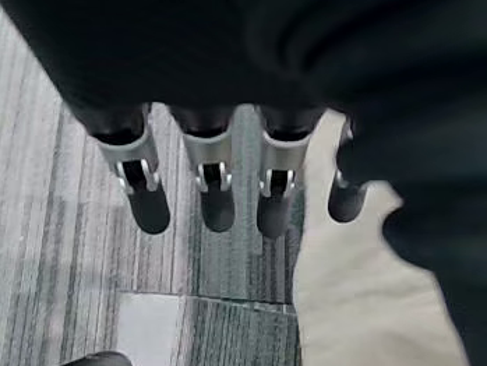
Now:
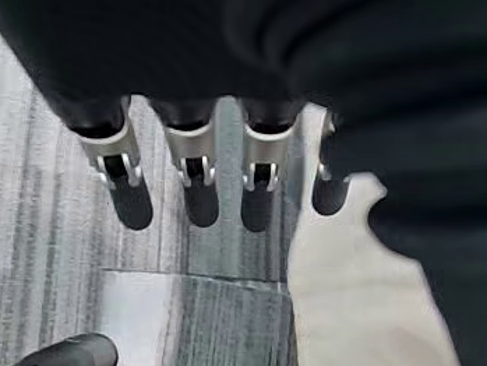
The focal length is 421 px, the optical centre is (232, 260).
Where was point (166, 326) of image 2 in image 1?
[178, 345]
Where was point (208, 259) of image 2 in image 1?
[218, 281]
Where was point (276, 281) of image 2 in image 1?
[282, 303]
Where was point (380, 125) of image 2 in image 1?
on the gripper
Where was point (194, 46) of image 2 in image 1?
on the gripper
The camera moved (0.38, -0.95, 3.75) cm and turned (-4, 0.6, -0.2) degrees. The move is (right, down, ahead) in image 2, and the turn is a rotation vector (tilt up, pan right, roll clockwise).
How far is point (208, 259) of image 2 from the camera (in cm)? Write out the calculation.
Match in image 1: (218, 281)
Lens distortion: small
With the camera's turn undone = (218, 281) rotated by (4, -0.6, 0.2) degrees = (214, 252)
Parallax in y = 252 - 259 = -7 px, too small to triangulate
Depth: about 53.1 cm
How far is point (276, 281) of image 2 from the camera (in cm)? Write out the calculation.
Match in image 1: (282, 303)
Lens distortion: small
With the camera's turn undone = (282, 303) rotated by (4, -0.6, 0.2) degrees = (277, 274)
Parallax in y = 274 - 281 = -7 px, too small to triangulate
Depth: about 54.9 cm
